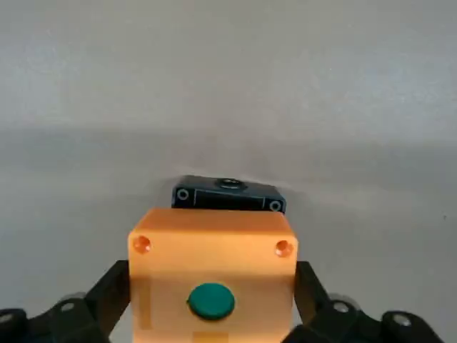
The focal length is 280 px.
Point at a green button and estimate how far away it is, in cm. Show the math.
Pixel: (211, 301)
Opposite edges: (186, 301), (234, 301)
Span in pixels = 234 - 186 = 48 px
Real span ≈ 2.2 cm
Distance = focal length · real span / span in pixels = 280 · 2.2 / 48 = 12.8 cm
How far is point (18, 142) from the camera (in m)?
0.194
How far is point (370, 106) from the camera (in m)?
0.191
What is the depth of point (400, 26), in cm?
18.1
